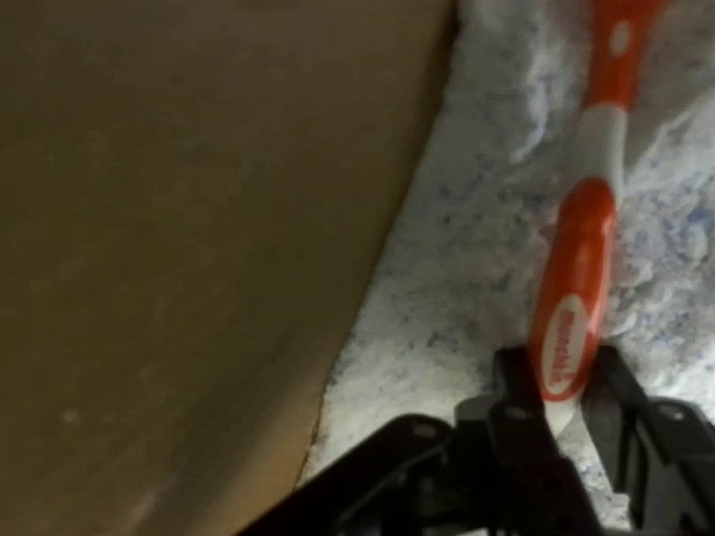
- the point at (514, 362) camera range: 5.4 inches
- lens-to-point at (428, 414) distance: 4.5 inches
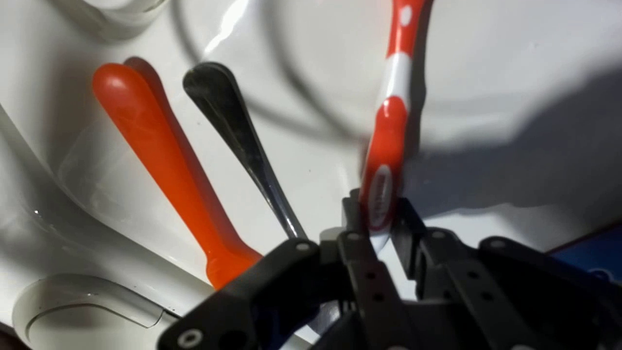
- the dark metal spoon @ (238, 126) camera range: 6.1 inches
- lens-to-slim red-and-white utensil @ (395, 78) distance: 5.2 inches
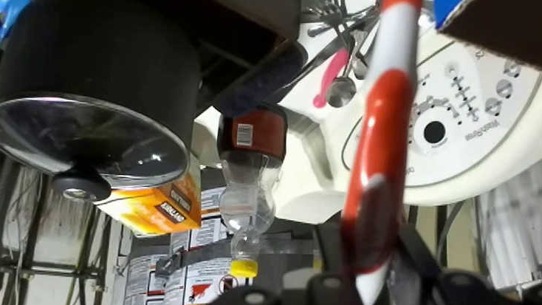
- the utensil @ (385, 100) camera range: 5.8 inches
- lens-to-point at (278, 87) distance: 27.0 inches
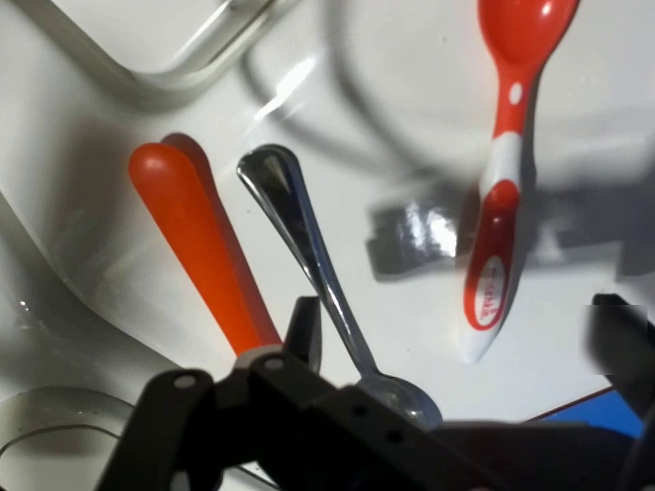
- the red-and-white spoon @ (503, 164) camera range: 6.3 inches
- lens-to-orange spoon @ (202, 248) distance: 7.5 inches
